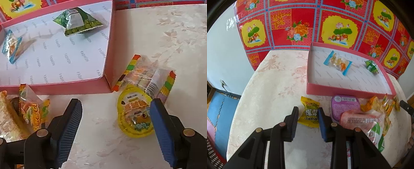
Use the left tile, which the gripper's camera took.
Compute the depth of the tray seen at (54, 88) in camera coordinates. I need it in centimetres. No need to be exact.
17cm
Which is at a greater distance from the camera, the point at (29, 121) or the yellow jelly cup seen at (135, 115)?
the point at (29, 121)
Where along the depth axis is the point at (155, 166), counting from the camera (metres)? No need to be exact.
0.12m
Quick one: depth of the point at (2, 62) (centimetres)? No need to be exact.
26cm
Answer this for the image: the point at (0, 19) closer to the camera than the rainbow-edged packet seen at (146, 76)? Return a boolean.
false
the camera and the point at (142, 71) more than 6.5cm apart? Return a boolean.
true
